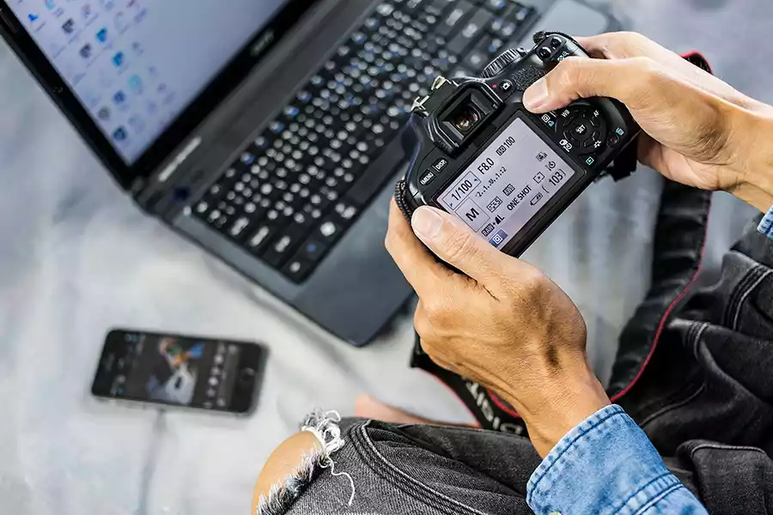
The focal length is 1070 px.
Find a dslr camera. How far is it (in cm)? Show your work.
Position in the image: (508, 148)
Edge pixels: (395, 192), (622, 105)
Apparent span = sqrt((622 - 395)^2 + (192 - 105)^2) = 243 px
Actual span ≈ 13.4 cm
Depth = focal length * actual span / apparent span = 1070 * 13.4 / 243 = 59.0 cm
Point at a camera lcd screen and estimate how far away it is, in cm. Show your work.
Position in the image: (507, 184)
Edge pixels: (464, 221), (550, 148)
Apparent span = sqrt((550 - 464)^2 + (221 - 148)^2) = 113 px
Actual span ≈ 6.2 cm
Depth = focal length * actual span / apparent span = 1070 * 6.2 / 113 = 58.7 cm
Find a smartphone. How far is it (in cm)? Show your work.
Position in the image: (180, 371)
Edge pixels: (100, 364), (261, 376)
Apparent span = sqrt((261 - 100)^2 + (376 - 364)^2) = 161 px
Actual span ≈ 10.7 cm
Depth = focal length * actual span / apparent span = 1070 * 10.7 / 161 = 71.1 cm
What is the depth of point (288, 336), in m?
0.719
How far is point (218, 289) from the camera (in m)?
0.733
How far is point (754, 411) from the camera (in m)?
0.626
